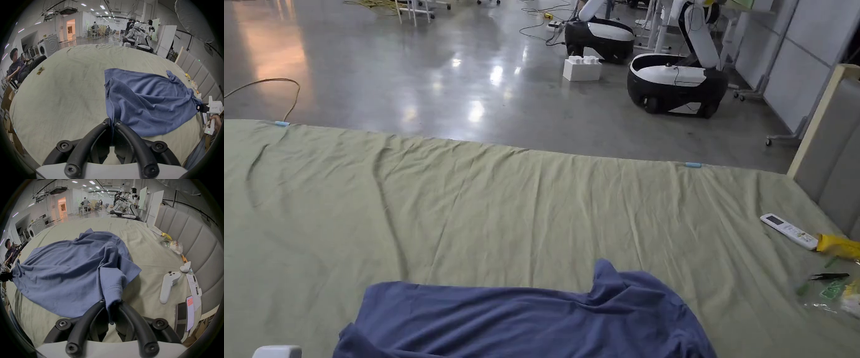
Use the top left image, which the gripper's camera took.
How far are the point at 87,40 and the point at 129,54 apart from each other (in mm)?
4767

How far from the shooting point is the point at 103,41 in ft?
11.258

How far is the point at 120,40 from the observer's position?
3.824m

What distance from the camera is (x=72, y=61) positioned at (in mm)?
376

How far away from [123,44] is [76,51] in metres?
3.306

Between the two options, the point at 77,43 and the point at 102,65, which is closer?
the point at 102,65

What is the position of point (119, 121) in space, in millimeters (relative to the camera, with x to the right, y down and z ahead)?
(11, 47, 90)

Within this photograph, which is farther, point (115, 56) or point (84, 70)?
point (115, 56)

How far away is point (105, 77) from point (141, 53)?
0.654 m

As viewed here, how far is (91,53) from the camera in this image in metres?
0.487

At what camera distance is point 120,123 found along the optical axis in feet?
0.280

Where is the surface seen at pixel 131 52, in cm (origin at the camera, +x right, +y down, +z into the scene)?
(19.7, -38.8, 60.2)

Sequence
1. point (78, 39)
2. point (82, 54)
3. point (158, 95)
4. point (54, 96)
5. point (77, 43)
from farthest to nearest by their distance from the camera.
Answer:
1. point (78, 39)
2. point (77, 43)
3. point (82, 54)
4. point (158, 95)
5. point (54, 96)

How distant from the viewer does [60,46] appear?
3096mm

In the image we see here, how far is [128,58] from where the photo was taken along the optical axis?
0.475 meters

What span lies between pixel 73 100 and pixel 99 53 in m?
0.453

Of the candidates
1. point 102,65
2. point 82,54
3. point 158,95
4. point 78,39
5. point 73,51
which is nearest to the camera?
point 158,95

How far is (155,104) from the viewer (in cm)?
19.9

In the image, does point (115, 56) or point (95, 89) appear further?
point (115, 56)

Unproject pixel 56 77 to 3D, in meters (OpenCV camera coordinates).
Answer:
(-0.293, -0.067, 0.266)

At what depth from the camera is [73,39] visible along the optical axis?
13.500ft

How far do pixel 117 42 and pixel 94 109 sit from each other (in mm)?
4178

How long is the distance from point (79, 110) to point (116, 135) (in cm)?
14.7
